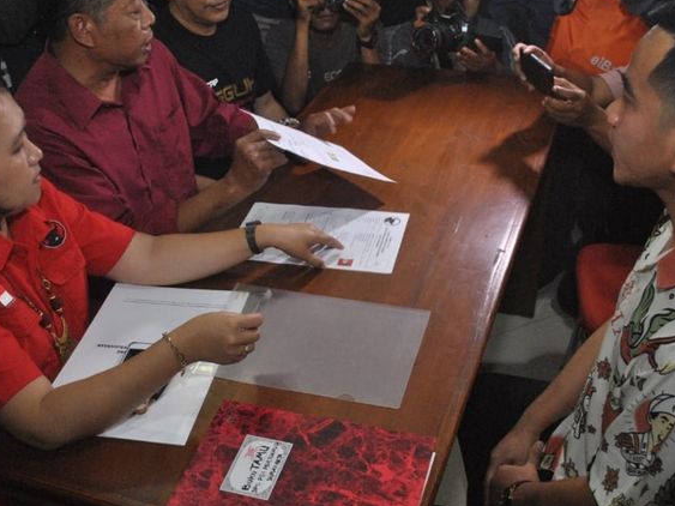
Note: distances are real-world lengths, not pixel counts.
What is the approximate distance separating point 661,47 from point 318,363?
70cm

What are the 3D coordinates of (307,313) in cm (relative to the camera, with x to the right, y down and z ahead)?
(-5, 11, 124)

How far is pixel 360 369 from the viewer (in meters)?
1.11

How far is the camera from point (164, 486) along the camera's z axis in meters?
0.96

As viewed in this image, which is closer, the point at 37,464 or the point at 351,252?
the point at 37,464

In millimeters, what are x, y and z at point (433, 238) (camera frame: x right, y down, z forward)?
(194, -30, 1396)

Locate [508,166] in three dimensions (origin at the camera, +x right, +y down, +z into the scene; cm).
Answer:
(41, -21, 163)

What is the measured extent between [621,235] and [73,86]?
149 cm

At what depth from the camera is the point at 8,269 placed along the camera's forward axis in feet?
3.76

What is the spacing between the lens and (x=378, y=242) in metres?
1.39

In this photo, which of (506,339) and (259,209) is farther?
(506,339)

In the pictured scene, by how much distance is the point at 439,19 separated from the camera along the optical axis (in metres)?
2.03

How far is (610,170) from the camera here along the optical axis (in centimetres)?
223

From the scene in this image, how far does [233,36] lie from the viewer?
2.15 m

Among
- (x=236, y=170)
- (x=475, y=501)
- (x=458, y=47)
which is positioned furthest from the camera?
(x=458, y=47)

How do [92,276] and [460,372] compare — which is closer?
[460,372]

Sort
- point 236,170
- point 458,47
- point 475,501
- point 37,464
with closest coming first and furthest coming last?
point 37,464 → point 475,501 → point 236,170 → point 458,47

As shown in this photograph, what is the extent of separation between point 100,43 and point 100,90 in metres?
0.11

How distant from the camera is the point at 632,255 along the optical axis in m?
1.74

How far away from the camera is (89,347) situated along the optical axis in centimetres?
118

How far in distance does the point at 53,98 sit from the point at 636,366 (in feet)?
4.06

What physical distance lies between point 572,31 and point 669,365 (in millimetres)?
1554

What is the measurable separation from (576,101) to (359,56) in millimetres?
985
